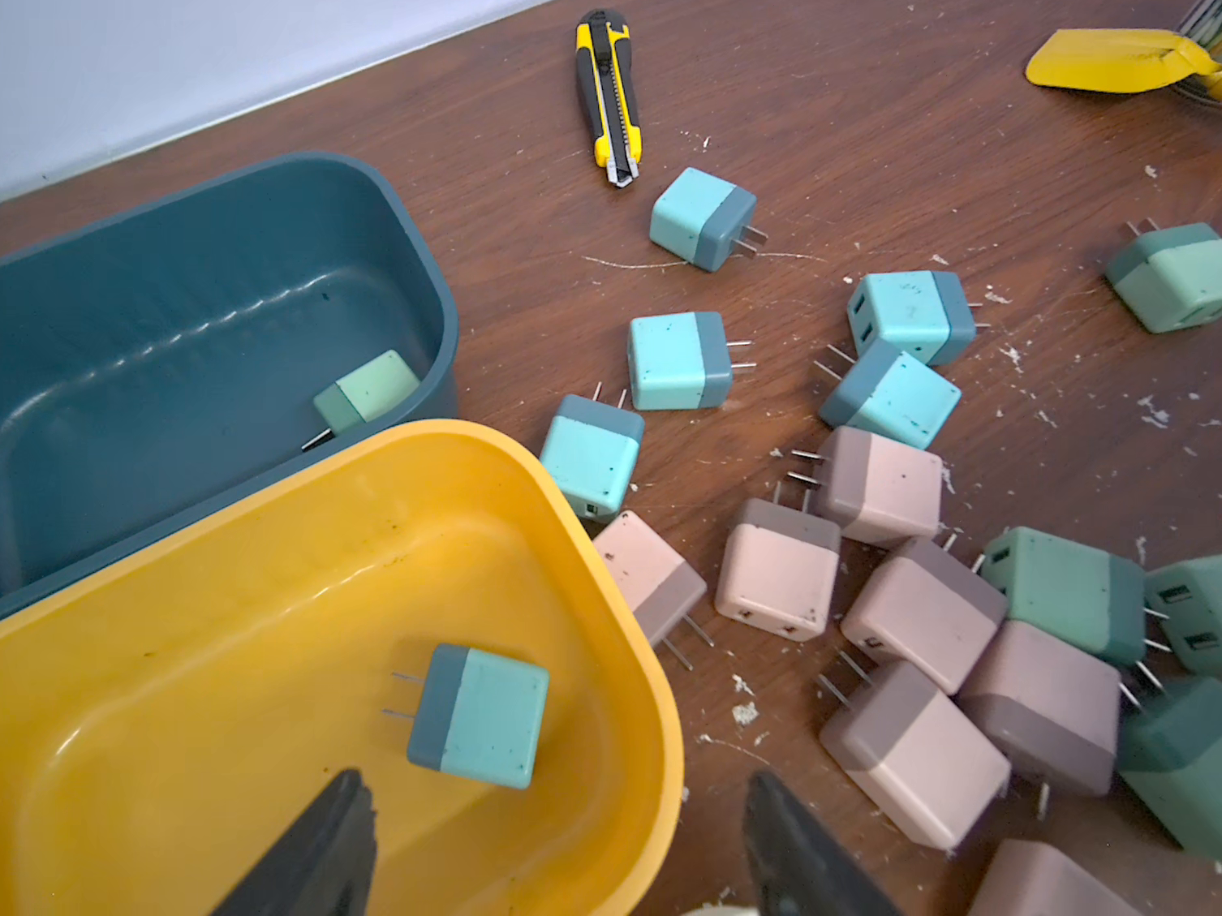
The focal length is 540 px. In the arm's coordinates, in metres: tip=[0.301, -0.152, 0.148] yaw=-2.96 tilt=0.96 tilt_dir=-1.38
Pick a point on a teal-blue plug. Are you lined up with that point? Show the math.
Teal-blue plug: at (482, 714)
Where the gripper would land if lowered straight down: (554, 783)
Offset right in the picture ≈ -0.026 m
Offset up in the picture ≈ 0.020 m
Picture right, in the arm's axes = (cos(yaw), sin(yaw)) = (cos(-2.96), sin(-2.96)) = (-0.984, -0.181)
Picture up, in the arm's axes = (-sin(yaw), cos(yaw)) = (0.181, -0.984)
Move = offset right × picture right + offset up × picture up = -0.026 × (-0.984, -0.181) + 0.020 × (0.181, -0.984) = (0.029, -0.015) m
Goal = tip + move = (0.301, -0.152) + (0.029, -0.015) = (0.330, -0.167) m
Distance to move = √(0.029² + (-0.015)²) = 0.033 m
Lined up (within 0.02 m)? 0.033 ≥ 0.02, so no
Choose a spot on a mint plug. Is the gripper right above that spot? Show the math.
Mint plug: at (366, 391)
Where the gripper would land if lowered straight down: (554, 783)
Offset right in the picture ≈ -0.087 m
Offset up in the picture ≈ 0.151 m
Picture right, in the arm's axes = (cos(yaw), sin(yaw)) = (cos(-2.96), sin(-2.96)) = (-0.984, -0.181)
Picture up, in the arm's axes = (-sin(yaw), cos(yaw)) = (0.181, -0.984)
Move = offset right × picture right + offset up × picture up = -0.087 × (-0.984, -0.181) + 0.151 × (0.181, -0.984) = (0.113, -0.133) m
Goal = tip + move = (0.301, -0.152) + (0.113, -0.133) = (0.414, -0.285) m
Distance to move = √(0.113² + (-0.133)²) = 0.175 m
Lined up (within 0.02 m)? 0.175 ≥ 0.02, so no
